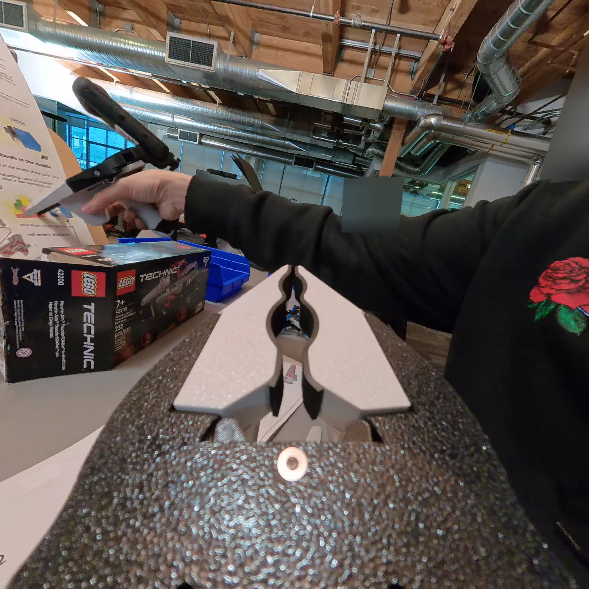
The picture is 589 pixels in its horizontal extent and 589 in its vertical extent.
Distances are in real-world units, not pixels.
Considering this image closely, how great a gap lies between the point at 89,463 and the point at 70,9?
6065 millimetres

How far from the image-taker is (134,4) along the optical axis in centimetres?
303.8

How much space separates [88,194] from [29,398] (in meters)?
0.249

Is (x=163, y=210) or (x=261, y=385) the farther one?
(x=163, y=210)

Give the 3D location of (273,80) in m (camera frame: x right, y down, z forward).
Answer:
(-0.275, -2.751, 3.182)

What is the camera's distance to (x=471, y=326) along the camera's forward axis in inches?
11.69

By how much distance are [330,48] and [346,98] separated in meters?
0.537

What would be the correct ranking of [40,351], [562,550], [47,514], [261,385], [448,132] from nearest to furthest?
[261,385] → [47,514] → [562,550] → [40,351] → [448,132]

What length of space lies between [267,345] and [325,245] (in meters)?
0.326

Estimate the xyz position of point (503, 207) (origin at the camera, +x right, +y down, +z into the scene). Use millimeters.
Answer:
(263, -110, 312)

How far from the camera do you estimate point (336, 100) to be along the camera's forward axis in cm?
319.6

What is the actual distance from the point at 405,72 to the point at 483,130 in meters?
1.445

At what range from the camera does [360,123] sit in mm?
3627

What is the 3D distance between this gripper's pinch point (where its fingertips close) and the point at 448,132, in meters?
3.924

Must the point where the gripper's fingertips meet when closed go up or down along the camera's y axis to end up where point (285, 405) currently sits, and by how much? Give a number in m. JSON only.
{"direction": "down", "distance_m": 0.162}

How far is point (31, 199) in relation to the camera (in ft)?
1.110

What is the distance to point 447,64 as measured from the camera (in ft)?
10.017

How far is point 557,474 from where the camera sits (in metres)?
0.219

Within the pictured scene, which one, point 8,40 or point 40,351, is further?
point 8,40

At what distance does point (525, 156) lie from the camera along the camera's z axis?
304.9 centimetres

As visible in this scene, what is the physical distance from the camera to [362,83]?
3110 mm

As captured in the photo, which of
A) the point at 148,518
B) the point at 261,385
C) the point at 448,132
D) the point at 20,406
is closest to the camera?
the point at 148,518

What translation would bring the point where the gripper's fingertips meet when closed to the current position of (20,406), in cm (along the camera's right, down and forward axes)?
(-27.4, 12.7, 9.5)

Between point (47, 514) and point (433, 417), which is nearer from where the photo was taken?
point (433, 417)

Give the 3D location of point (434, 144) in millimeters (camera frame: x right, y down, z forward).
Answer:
(2262, -2420, 3982)

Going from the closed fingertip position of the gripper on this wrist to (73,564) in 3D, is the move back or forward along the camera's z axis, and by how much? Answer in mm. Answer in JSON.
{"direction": "back", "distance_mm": 114}

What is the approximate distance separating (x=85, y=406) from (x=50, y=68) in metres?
7.981
